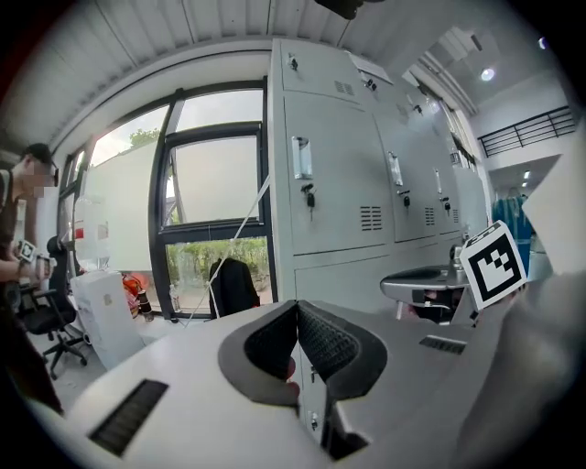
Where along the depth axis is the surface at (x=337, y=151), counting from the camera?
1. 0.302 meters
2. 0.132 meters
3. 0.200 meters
1
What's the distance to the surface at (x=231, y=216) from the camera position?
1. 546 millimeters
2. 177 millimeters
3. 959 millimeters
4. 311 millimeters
3
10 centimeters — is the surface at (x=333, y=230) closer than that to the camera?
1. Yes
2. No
2
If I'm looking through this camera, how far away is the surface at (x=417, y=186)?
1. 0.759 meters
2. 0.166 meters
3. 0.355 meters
3
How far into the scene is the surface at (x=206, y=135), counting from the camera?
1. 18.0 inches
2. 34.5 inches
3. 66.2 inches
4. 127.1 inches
2
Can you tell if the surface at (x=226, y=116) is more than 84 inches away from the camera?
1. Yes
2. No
2
